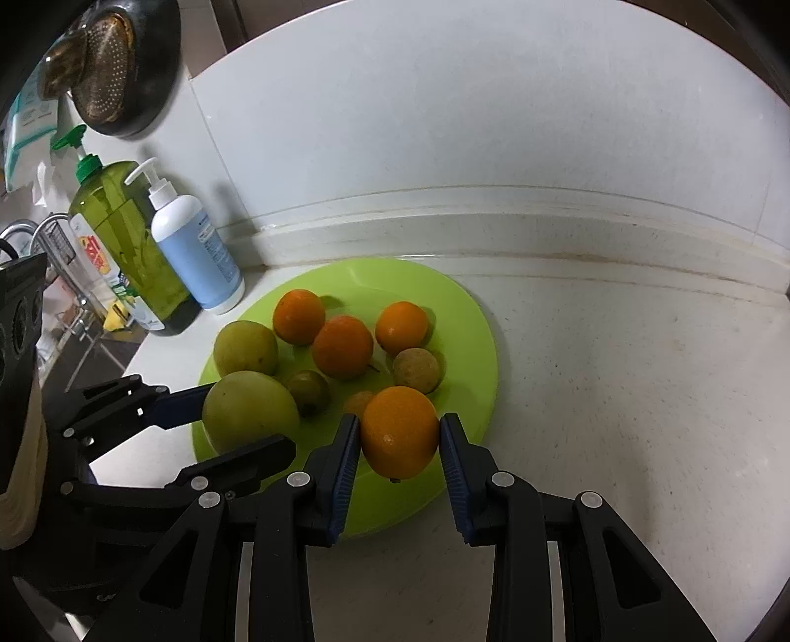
Q: Numbering the items starting from the image's left edge, which gets number 1, the green dish-soap bottle @ x=152, y=291 or the large orange @ x=341, y=350?
A: the green dish-soap bottle
Q: Which object has less sideways clearance from the picture's left border, the large orange @ x=341, y=350 or the green dish-soap bottle @ x=152, y=291?
A: the green dish-soap bottle
